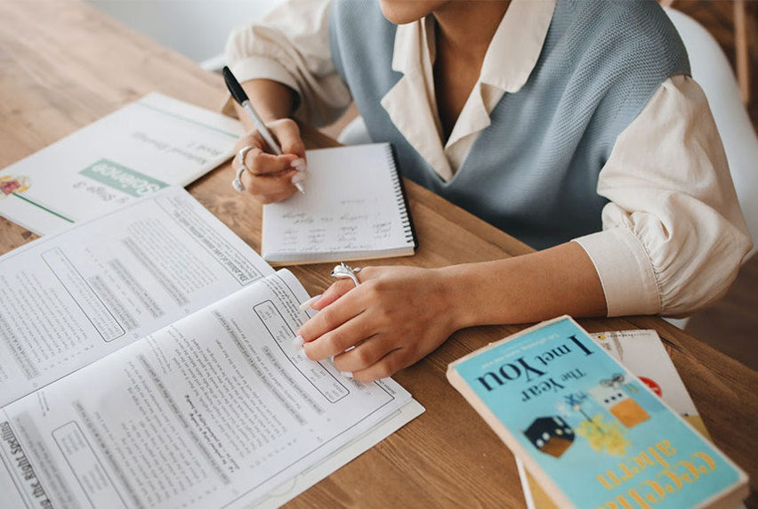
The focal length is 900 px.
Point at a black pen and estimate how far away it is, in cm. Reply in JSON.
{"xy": [253, 115], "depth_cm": 96.0}
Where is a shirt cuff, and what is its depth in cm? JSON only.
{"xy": [623, 271], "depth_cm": 82.8}
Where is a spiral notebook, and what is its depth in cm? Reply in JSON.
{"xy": [342, 211], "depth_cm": 94.3}
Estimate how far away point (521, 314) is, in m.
0.818
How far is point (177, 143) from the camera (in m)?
1.058
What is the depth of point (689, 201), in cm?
83.1
